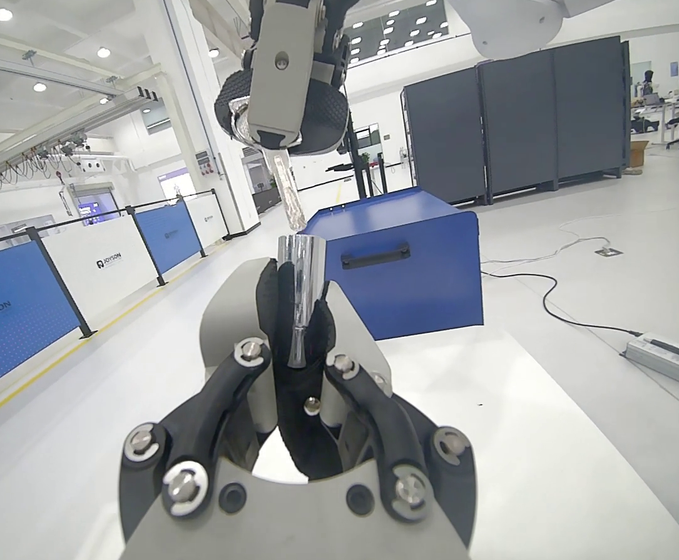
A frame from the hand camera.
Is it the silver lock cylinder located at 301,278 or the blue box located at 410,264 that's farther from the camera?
the blue box
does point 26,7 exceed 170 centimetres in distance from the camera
yes
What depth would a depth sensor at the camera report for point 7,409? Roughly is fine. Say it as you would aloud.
one hundred seventy-two centimetres
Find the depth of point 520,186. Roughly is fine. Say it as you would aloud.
three hundred ninety-one centimetres
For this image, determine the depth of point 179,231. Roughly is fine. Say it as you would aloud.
four hundred seventy-six centimetres
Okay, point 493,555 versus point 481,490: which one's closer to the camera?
point 493,555
